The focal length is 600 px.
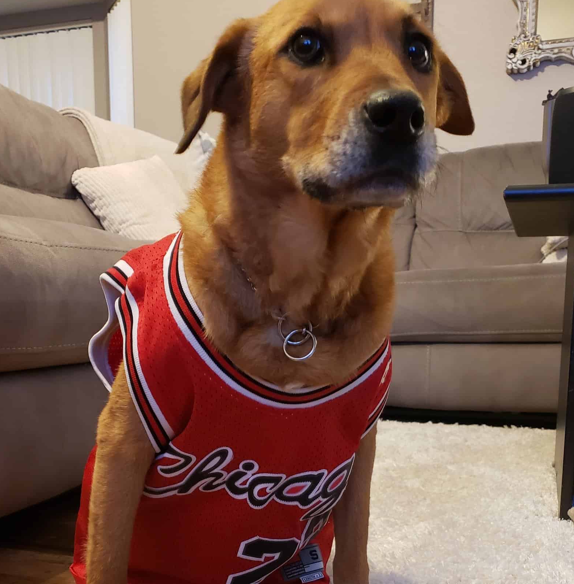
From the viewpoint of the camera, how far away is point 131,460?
693 mm

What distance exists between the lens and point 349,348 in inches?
27.7

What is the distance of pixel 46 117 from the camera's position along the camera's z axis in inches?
77.8

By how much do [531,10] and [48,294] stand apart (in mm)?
2825

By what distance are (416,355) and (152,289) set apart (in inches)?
60.5

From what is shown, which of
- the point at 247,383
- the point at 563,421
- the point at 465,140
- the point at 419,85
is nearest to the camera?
the point at 247,383

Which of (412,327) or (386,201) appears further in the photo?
(412,327)

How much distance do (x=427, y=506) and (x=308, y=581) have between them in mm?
519

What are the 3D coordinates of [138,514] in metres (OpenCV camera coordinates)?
(-0.20, 0.30, 0.79)

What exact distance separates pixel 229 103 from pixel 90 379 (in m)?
0.74

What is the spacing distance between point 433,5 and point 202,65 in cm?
275

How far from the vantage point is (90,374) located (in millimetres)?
1298

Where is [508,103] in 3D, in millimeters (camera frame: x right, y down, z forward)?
(1112, -949, 3088)

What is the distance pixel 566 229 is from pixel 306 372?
3.71 feet

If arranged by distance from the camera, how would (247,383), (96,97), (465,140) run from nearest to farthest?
1. (247,383)
2. (465,140)
3. (96,97)

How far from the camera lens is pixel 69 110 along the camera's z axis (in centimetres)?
222

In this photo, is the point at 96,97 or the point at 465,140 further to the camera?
the point at 96,97

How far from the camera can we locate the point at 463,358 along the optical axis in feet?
6.70

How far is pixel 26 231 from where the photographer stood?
3.71 ft

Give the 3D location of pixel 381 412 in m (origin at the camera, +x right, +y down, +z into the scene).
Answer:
(0.13, 0.16, 0.80)

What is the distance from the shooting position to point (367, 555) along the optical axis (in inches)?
37.1

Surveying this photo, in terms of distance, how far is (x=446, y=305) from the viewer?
2.04m
